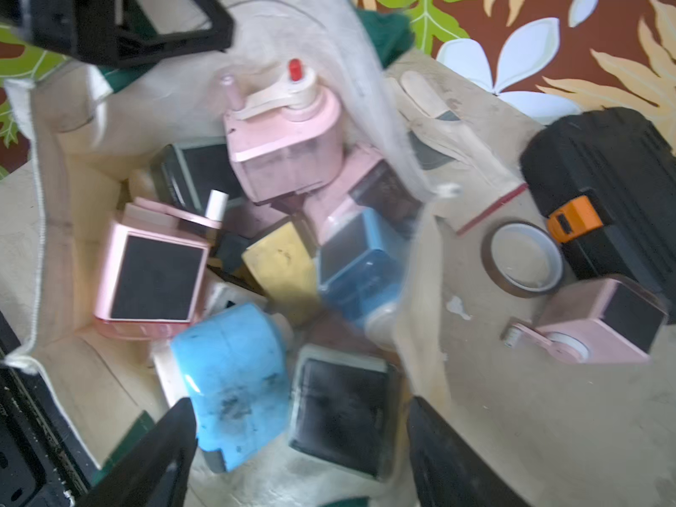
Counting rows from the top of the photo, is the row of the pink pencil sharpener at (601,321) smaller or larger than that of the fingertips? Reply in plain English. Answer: The row number is smaller for the pink pencil sharpener at (601,321).
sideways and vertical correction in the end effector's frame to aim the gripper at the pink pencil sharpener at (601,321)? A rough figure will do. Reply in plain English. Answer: Aligning the claw with the pink pencil sharpener at (601,321) in gripper coordinates takes 27 centimeters right and 8 centimeters down.
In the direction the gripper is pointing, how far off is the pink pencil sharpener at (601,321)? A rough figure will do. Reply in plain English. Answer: Counting only the direction the gripper points, the pink pencil sharpener at (601,321) is ahead of the jaw tips by 14 centimeters.
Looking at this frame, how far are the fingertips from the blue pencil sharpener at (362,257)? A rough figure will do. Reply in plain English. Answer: Distance from the fingertips to the blue pencil sharpener at (362,257): 10 centimeters.
